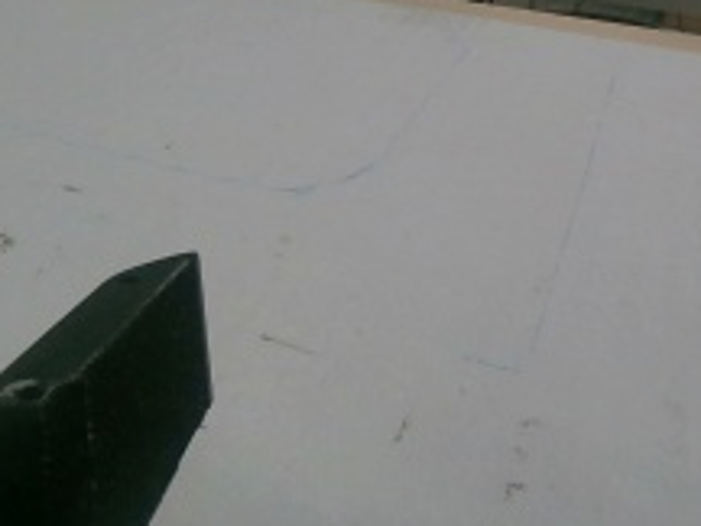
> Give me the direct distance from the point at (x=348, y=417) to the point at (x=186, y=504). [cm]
3.9
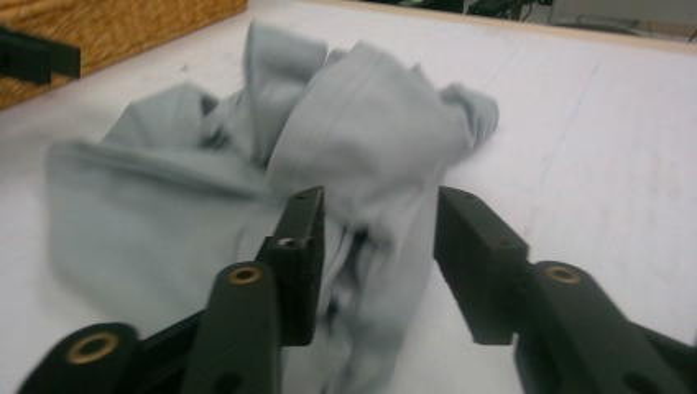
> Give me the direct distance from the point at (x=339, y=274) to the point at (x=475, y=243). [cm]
10.1
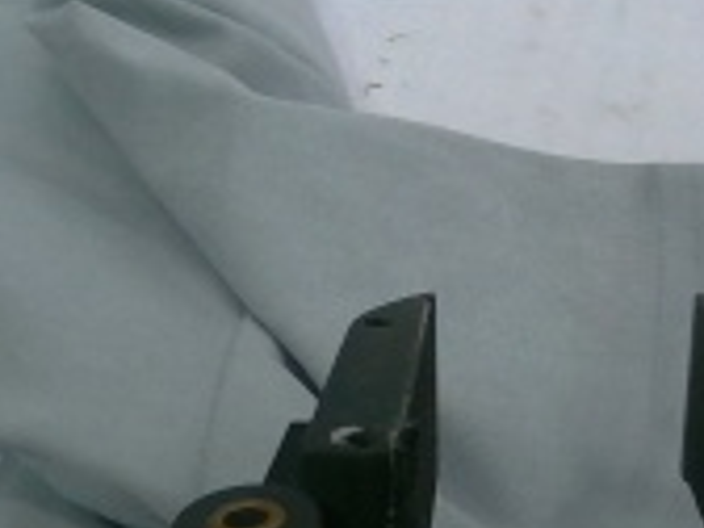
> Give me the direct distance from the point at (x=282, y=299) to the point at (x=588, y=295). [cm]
5.9
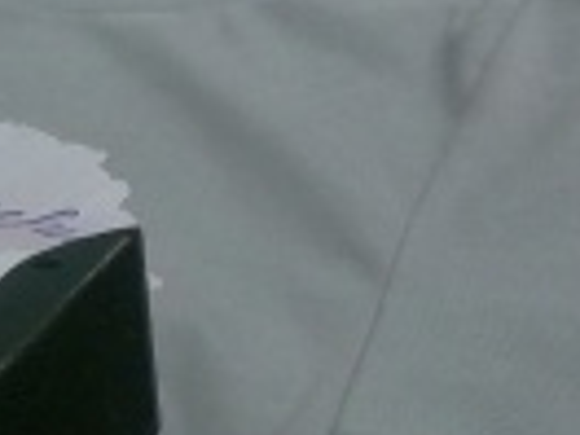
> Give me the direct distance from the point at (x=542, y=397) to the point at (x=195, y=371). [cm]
7.0
